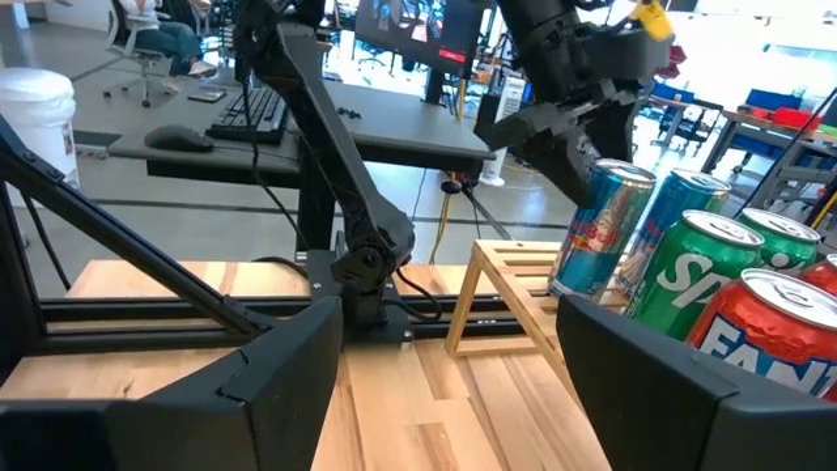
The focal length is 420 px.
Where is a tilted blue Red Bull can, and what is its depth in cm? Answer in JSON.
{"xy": [600, 229], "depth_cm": 36.5}
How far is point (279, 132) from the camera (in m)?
0.931
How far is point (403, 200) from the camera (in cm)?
295.4
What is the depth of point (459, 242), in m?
2.574
